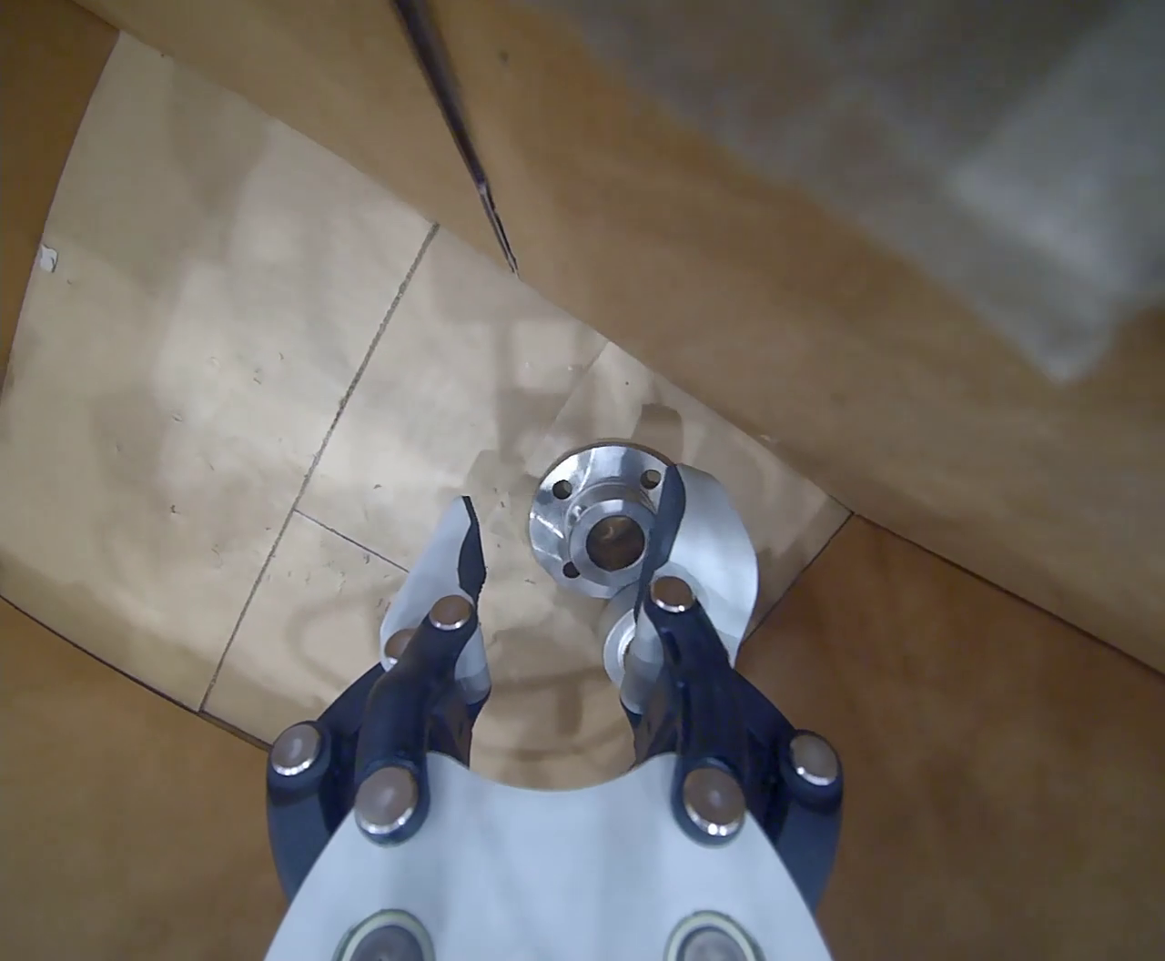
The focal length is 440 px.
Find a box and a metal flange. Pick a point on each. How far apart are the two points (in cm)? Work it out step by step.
Box: pixel (228, 365), depth ≈ 14.4 cm
Metal flange: pixel (597, 539), depth ≈ 15.6 cm
Difference across the image ≈ 13.7 cm
Depth difference = 15.6 − 14.4 = 1.2 cm
Straight-line distance = √(difference across the image² + depth difference²) = √(13.7² + 1.2²) = 13.8 cm
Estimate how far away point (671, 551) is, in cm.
9.6
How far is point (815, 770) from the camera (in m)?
0.07
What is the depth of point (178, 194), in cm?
12.8
